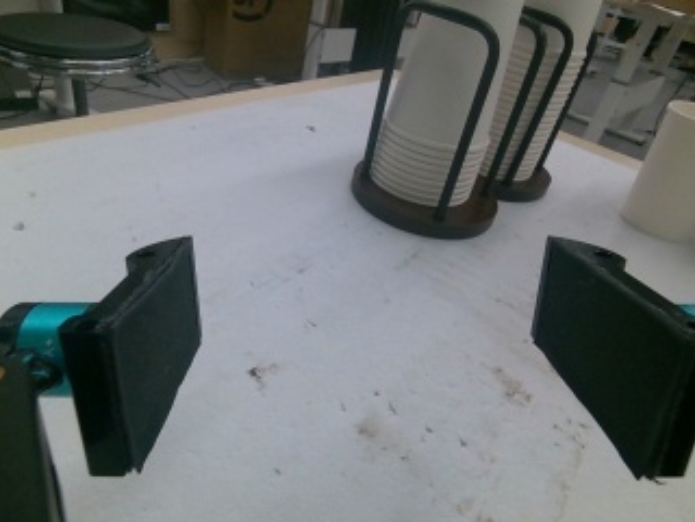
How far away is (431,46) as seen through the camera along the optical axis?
27.8 centimetres

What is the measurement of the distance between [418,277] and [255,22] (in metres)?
2.445

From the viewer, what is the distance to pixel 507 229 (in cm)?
34.4

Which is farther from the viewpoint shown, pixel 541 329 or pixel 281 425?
pixel 281 425

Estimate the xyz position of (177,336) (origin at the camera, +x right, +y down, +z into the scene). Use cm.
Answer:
(-3.3, 1.4, 8.9)

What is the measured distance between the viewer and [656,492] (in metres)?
0.188

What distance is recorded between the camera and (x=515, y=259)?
31.2 centimetres

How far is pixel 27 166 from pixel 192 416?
0.220m

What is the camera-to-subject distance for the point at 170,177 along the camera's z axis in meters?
0.309

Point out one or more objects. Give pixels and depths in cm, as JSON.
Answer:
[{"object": "single cup", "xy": [689, 168], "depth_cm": 35.4}, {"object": "stacks", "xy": [437, 120], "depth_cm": 29.0}]

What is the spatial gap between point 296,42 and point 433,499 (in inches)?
105.32

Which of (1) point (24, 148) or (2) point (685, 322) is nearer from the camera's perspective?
(2) point (685, 322)

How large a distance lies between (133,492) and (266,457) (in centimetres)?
4.3

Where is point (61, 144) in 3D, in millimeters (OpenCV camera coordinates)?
(-200, -81, 317)

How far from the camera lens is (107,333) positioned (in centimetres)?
6.5

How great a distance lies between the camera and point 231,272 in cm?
24.2

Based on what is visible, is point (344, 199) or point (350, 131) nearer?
point (344, 199)

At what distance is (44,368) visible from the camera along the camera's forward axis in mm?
71
